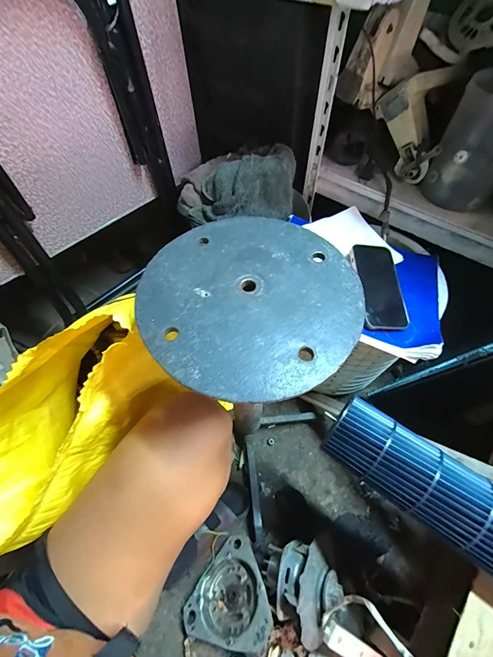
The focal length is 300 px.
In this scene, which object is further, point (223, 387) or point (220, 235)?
point (220, 235)

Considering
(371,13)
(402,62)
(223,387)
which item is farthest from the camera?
(402,62)

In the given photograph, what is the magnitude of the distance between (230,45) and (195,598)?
43.22 inches

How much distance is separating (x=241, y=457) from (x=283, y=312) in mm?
551

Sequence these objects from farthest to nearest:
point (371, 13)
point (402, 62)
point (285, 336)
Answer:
point (402, 62) > point (371, 13) > point (285, 336)

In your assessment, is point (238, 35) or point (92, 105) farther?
point (238, 35)

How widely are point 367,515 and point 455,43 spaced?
1.003m

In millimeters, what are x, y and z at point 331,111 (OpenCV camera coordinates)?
(158, -407, 558)

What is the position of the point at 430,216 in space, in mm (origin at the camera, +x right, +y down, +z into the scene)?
(339, -207, 551)

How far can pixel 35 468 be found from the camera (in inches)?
18.96

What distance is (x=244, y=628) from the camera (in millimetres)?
540

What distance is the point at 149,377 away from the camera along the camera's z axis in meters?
0.428

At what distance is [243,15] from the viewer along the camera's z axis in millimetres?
597

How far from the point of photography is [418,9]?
0.525 metres

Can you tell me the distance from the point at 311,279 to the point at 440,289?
1.230 ft

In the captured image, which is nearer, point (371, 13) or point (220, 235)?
point (220, 235)

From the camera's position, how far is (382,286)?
1.701 feet

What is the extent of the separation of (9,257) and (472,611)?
0.887 meters

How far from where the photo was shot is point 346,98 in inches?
23.29

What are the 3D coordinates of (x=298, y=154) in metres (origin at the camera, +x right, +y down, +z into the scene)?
(0.111, -0.371, 0.637)

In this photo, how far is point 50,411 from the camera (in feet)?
1.627

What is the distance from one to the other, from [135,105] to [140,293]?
0.496 meters

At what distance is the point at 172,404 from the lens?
35.0 centimetres
